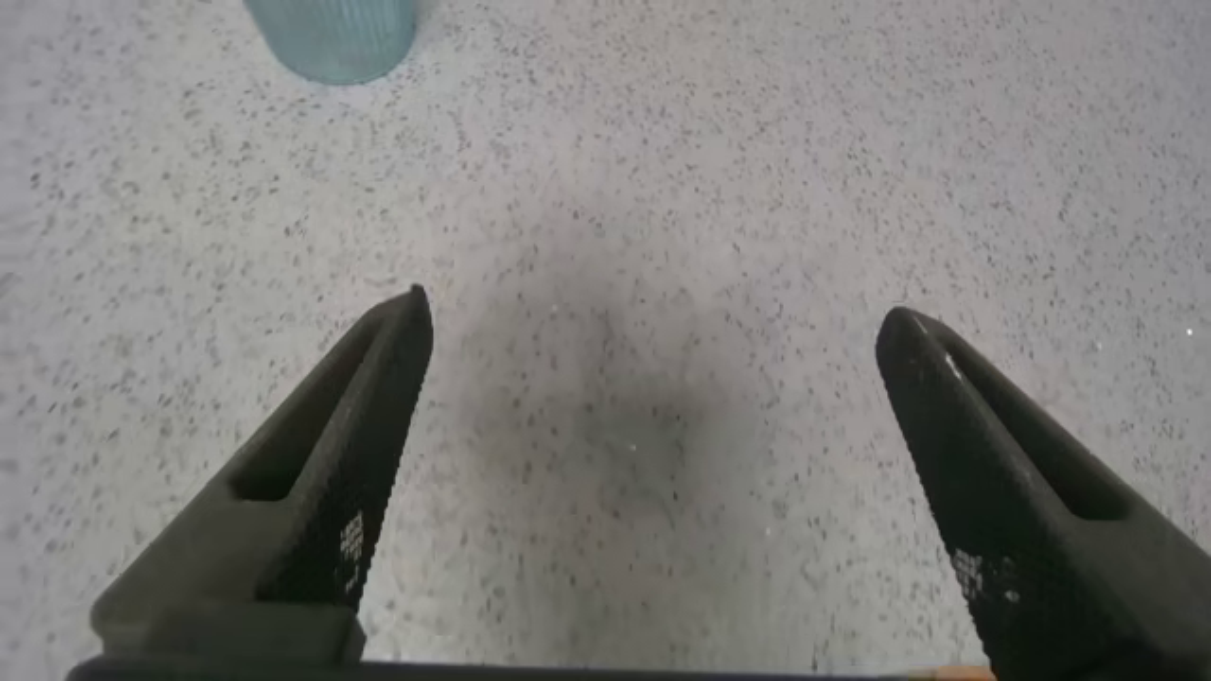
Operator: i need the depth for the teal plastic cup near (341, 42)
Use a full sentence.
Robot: The distance from the camera to the teal plastic cup near (341, 42) is 27.2 cm.
